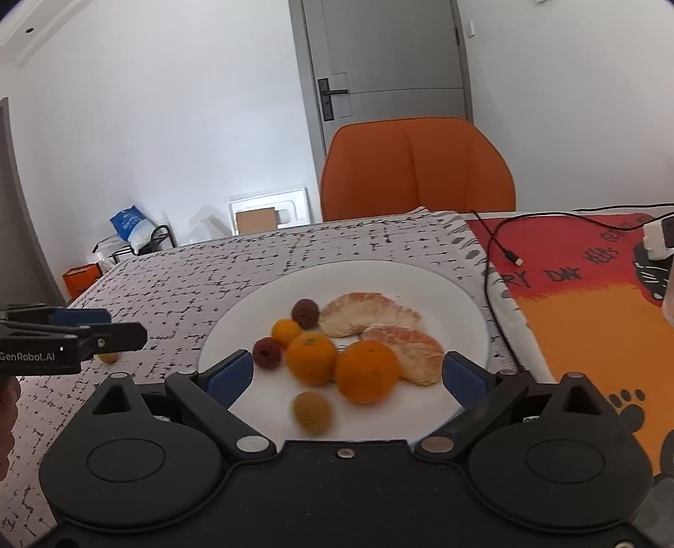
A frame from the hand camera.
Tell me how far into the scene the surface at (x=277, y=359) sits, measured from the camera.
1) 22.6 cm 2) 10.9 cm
1) 22.6 cm
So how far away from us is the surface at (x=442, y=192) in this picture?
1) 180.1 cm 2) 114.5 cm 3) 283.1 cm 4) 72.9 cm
4) 72.9 cm
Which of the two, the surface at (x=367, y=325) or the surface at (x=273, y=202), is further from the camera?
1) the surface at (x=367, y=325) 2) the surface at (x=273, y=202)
2) the surface at (x=273, y=202)
